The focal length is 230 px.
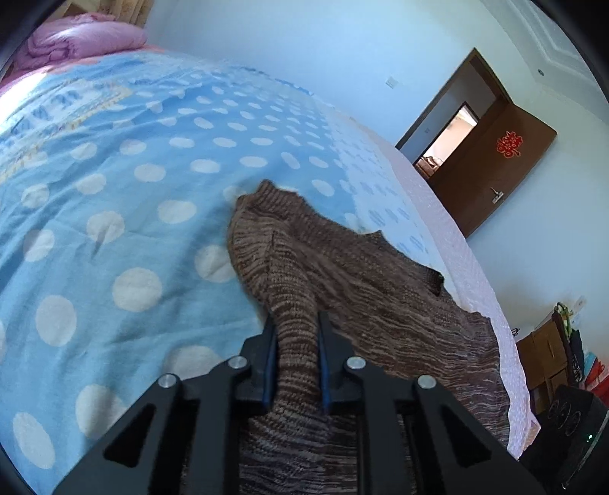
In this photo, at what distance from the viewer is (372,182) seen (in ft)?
1.290

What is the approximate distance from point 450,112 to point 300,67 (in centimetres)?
312.4

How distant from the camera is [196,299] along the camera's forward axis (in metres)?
0.124

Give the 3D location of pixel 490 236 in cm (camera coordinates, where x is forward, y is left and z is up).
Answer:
(164.9, -183.3, 22.0)

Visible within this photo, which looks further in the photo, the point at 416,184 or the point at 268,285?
the point at 416,184

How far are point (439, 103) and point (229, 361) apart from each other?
4.439m

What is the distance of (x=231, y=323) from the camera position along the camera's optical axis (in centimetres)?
12.5

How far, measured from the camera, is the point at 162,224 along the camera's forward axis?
143mm

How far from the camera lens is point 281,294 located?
124 mm

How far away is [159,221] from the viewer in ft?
0.470

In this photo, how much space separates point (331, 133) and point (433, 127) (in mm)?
3981

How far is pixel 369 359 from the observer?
0.145m

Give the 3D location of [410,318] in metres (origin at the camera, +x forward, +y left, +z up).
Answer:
(0.187, -0.102, -0.053)

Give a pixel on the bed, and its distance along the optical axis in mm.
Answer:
[114,213], 126 mm

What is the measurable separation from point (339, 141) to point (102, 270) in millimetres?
516

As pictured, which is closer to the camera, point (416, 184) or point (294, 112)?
point (294, 112)

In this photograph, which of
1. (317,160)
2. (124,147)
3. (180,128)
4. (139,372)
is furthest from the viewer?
(317,160)

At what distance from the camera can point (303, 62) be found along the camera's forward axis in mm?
1389
